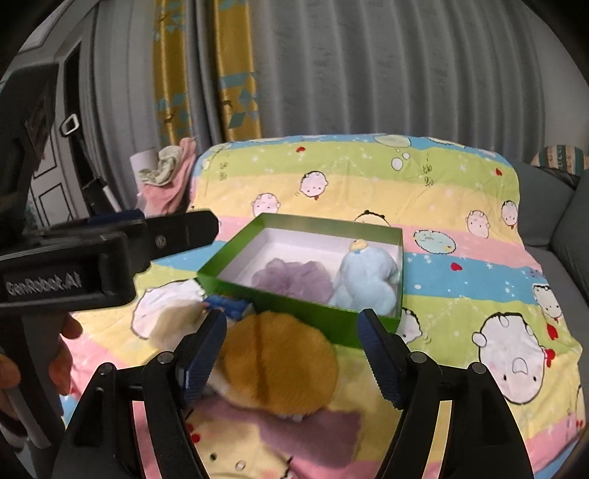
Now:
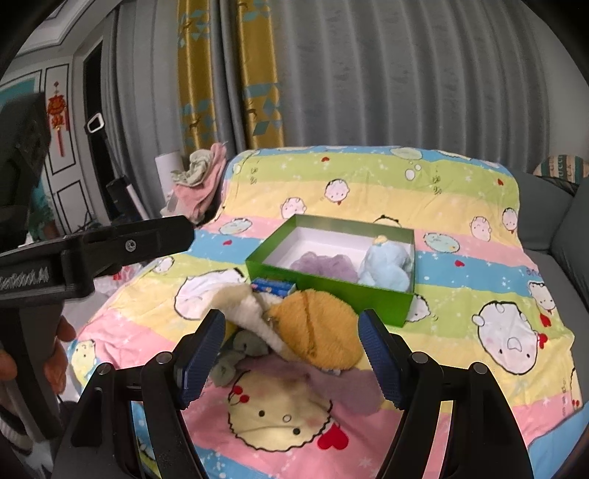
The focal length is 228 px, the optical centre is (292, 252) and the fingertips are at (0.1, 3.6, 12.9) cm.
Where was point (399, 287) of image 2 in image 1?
[383, 307]
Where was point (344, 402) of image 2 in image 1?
[306, 453]
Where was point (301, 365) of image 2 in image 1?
[251, 412]
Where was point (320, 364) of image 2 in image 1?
[276, 410]
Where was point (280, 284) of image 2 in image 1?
[234, 303]
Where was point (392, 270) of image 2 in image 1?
[374, 285]
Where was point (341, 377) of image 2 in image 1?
[303, 425]
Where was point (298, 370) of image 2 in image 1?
[248, 418]
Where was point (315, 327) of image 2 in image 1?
[272, 361]
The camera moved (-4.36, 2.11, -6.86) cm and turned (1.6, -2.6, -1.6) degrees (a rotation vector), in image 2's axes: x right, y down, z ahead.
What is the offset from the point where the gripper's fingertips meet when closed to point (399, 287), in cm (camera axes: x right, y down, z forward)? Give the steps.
In image 1: (383, 307)
Lens distortion: small
Without the rotation = (383, 307) rotated by (-1.6, 2.6, 1.6) degrees = (394, 318)
Parallax in y = 318 - 287 = 31 px
Pixels from centre = 318 - 252 = 66 px
Depth = (focal length * move down - pixels from centre * move ahead) / parallax = (228 * 2.11 - 66 * (-6.86)) / 31 = (481.08 - (-452.76)) / 31 = 933.84 / 31 = 30.1 cm
Right of the camera ≈ 15.5 cm
Down from the camera ≈ 5.1 cm
Offset = (right, down, depth) - fingertips = (15.5, 5.1, 30.1) - (0.1, 3.6, 12.9) = (15.4, 1.5, 17.2) cm
Between the fingers? no
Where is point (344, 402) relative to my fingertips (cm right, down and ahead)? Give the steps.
In image 1: (306, 453)
Lens distortion: too large to triangulate
Depth by eye ≈ 19.9 cm
Right of the camera ≈ 5.5 cm
Down from the camera ≈ 16.0 cm
Offset = (right, down, depth) - fingertips = (5.5, 16.0, 19.9) - (0.1, 3.6, 12.9) = (5.4, 12.4, 7.0) cm
Between the fingers? no
